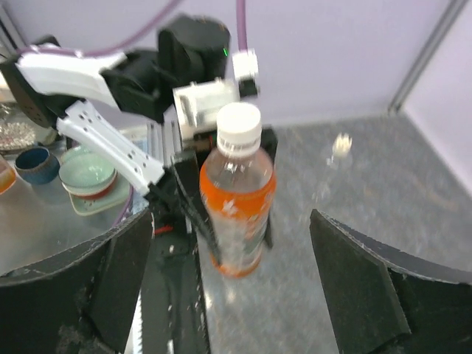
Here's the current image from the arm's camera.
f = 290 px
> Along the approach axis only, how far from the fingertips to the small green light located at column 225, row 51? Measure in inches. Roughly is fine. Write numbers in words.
Eight inches
